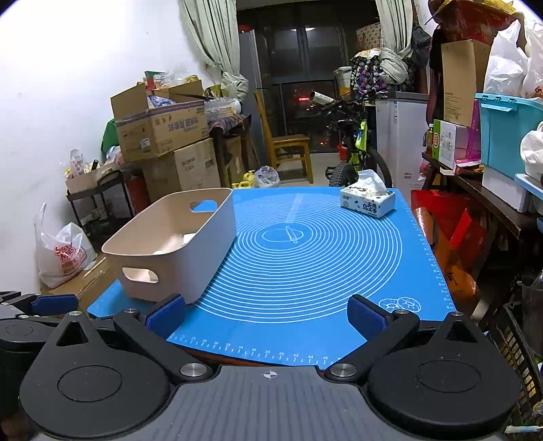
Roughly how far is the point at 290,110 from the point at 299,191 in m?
2.763

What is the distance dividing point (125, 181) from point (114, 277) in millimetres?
510

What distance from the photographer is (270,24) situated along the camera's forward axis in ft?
8.319

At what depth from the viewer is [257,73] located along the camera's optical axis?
2205 mm

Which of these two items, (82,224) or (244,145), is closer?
(82,224)

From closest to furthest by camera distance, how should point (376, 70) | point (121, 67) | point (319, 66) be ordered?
point (121, 67), point (376, 70), point (319, 66)

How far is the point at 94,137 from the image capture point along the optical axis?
4.192ft

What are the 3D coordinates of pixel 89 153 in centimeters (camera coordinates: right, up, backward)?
(-116.7, 55.2, -126.0)

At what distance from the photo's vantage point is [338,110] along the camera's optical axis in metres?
1.435

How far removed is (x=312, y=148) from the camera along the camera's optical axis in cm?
337.6

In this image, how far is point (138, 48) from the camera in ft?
4.769

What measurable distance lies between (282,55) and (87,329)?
3.639m

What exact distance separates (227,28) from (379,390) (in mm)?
2499

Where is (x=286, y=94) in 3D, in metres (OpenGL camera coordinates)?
(0.219, 1.933, -3.016)

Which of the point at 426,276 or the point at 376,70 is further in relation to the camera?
the point at 376,70

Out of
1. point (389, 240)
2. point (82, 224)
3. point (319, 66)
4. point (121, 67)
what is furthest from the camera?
point (319, 66)

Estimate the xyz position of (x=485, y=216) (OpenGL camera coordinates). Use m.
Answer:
(0.931, 0.097, -0.800)

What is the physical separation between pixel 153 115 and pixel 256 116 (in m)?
1.500

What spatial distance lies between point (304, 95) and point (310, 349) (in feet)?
11.178

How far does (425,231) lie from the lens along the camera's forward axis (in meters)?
0.762

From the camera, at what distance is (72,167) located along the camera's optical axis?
3.139 feet

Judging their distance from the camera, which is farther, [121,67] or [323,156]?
[323,156]

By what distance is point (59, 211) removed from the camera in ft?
3.441
